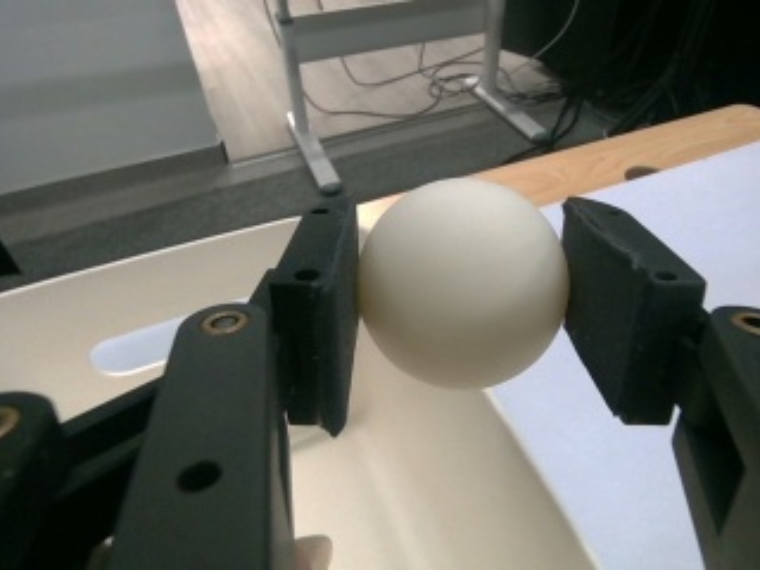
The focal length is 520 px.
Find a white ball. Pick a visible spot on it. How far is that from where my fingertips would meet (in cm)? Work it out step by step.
Where the fingertips would meet: at (449, 262), depth: about 10.8 cm
White ball: at (464, 283), depth: about 10.3 cm
Ahead = object depth - fingertip depth = 10.3 - 10.8 = -0.5 cm
Right of the fingertips: about 0.3 cm
Down from the fingertips: about 0.4 cm
Distance = sqrt(ahead^2 + right^2 + down^2) = sqrt((-0.5)^2 + 0.3^2 + 0.4^2) = 0.7 cm
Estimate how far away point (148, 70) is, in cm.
146.9
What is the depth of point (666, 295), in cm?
8.1
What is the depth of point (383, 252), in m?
0.109
